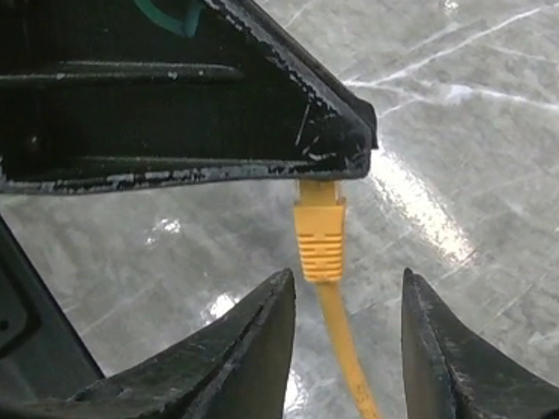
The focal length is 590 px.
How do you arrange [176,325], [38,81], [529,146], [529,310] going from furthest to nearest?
[176,325] → [529,146] → [529,310] → [38,81]

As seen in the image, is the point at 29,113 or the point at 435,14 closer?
the point at 29,113

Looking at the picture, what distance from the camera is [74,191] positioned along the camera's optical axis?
0.437 feet

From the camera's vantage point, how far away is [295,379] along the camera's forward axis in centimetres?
32.5

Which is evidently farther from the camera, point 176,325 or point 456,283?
point 176,325

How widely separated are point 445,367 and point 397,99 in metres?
0.284

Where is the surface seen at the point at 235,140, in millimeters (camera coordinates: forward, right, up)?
(140, -10, 16)

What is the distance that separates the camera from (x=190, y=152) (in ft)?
0.465

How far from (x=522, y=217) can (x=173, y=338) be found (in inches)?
8.23

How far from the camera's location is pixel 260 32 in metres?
0.131

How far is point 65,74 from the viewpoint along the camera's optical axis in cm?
12.8

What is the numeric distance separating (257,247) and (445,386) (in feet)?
0.899

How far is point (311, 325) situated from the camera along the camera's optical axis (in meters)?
0.331

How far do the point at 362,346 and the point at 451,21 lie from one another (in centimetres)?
20.3

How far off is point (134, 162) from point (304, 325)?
0.210m

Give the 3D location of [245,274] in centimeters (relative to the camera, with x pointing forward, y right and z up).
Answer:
(34.7, -1.9, -3.7)

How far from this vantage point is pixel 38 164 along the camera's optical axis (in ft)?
0.452

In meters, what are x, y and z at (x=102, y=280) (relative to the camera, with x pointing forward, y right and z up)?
(0.368, -0.103, -0.042)

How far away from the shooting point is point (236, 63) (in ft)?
0.438

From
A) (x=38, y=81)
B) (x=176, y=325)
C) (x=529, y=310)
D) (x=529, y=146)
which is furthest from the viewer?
(x=176, y=325)

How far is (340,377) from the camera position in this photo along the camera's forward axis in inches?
12.61

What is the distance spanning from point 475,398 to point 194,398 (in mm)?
35

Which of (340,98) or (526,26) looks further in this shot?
(526,26)
